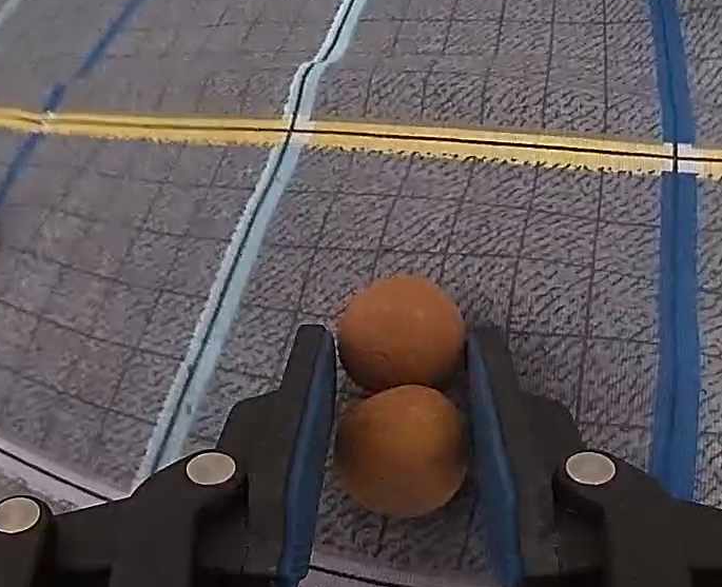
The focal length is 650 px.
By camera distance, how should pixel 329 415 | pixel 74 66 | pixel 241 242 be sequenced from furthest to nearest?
pixel 74 66, pixel 241 242, pixel 329 415

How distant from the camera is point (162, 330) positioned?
0.16m

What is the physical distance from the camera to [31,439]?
0.15 m

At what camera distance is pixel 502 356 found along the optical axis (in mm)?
109

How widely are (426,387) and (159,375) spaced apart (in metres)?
0.07

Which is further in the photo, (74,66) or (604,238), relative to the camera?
(74,66)

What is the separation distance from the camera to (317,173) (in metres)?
0.17

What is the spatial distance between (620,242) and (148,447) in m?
0.12

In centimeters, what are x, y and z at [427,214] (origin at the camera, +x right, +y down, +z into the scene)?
(1.6, -1.9, 15.5)

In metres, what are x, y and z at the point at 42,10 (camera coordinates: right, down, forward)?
(-0.159, -0.132, 0.269)

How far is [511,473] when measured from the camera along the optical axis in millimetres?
83

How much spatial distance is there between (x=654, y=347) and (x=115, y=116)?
0.18m

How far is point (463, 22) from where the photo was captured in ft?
0.62

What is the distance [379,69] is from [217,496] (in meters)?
0.14

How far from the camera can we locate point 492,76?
0.568 ft

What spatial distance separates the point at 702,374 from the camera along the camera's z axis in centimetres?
11.8

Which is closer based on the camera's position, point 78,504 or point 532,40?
point 78,504

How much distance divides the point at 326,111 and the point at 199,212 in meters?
0.05

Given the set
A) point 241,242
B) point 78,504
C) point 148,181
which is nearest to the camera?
point 78,504

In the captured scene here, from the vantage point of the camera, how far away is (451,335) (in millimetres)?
119

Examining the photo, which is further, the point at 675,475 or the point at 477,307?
the point at 477,307

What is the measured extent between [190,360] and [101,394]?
0.03 m

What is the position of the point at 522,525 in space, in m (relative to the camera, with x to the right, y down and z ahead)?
(0.019, 0.030, 0.076)
